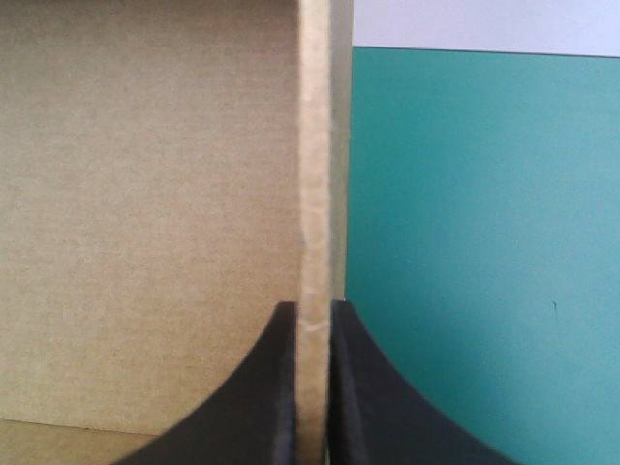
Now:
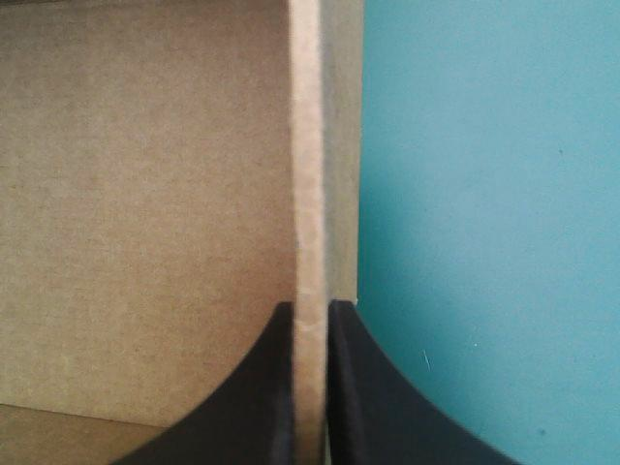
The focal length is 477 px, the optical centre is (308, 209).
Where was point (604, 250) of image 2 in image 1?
[580, 395]
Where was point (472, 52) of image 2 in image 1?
[472, 201]
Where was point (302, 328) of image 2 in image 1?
moved
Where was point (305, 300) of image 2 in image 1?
moved
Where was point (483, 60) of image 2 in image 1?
[481, 209]
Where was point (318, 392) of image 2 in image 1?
moved
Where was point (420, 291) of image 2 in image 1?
hidden
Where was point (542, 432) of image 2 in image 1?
out of view
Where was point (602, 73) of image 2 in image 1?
[586, 229]
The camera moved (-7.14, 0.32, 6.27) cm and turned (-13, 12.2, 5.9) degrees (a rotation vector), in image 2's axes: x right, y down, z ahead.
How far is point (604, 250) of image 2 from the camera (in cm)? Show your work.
In image 1: (580, 395)
Lens distortion: small
Corrected for the turn = (580, 395) rotated by (13, -12.2, -5.9) degrees = (458, 248)
Parallax in x = 458 − 604 = -146 px
Pixels from centre = 458 − 308 = 150 px
Depth = (focal length × move right − pixels from centre × move ahead) ÷ parallax = (477 × (-7.14) − 150 × 6.27) ÷ (-146) = (-3405.78 − 940.5) ÷ (-146) = -4346.28 ÷ (-146) = 29.8 cm
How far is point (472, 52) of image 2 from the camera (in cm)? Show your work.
In image 1: (472, 201)
Lens distortion: small
Corrected for the turn = (472, 201) rotated by (13, -12.2, -5.9) degrees = (361, 82)
Parallax in x = 361 − 472 = -111 px
Pixels from centre = 361 − 308 = 53 px
Depth = (focal length × move right − pixels from centre × move ahead) ÷ parallax = (477 × (-7.14) − 53 × 6.27) ÷ (-111) = (-3405.78 − 332.31) ÷ (-111) = -3738.09 ÷ (-111) = 33.7 cm
